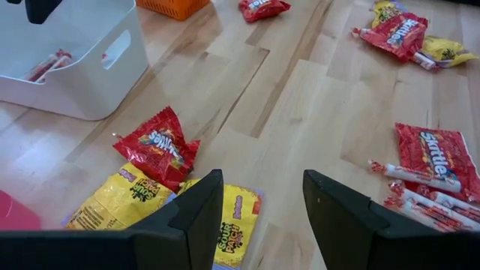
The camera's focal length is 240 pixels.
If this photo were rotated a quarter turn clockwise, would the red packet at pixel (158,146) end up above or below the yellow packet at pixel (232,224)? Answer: above
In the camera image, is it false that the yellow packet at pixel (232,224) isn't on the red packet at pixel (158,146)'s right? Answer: yes
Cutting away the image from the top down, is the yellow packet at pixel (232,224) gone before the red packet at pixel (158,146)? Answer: no
